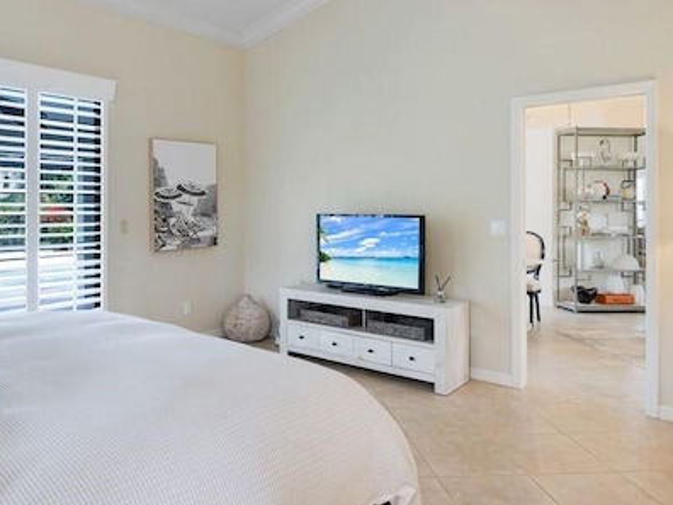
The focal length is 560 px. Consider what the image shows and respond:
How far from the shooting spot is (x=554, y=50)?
3860mm

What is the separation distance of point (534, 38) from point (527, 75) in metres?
0.25

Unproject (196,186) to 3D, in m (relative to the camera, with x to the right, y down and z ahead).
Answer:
(-1.28, -0.61, 4.94)

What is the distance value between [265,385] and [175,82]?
3745mm

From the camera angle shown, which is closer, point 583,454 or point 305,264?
point 583,454

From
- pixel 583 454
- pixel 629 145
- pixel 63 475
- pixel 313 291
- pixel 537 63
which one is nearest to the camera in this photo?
pixel 63 475

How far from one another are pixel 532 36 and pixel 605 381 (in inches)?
101

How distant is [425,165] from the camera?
175 inches

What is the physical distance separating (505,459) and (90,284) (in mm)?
3100

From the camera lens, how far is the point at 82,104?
4067 millimetres

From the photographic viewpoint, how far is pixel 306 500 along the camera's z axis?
1512 millimetres

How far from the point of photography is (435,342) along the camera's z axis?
13.2 feet

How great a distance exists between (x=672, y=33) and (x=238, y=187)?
3.65 meters

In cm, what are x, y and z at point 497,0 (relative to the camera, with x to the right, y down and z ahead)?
(114, -180, 401)

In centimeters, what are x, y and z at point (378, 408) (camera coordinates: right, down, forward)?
(13, 53, 197)

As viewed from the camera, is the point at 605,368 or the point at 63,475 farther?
the point at 605,368

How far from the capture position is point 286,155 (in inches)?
205

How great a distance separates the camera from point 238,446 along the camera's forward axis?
1.44m

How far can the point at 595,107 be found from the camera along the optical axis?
768cm

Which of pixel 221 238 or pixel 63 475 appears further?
pixel 221 238

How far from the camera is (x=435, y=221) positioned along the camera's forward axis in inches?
175

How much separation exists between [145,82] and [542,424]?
12.6 feet

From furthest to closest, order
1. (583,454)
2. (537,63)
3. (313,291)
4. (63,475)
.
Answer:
(313,291) > (537,63) > (583,454) > (63,475)
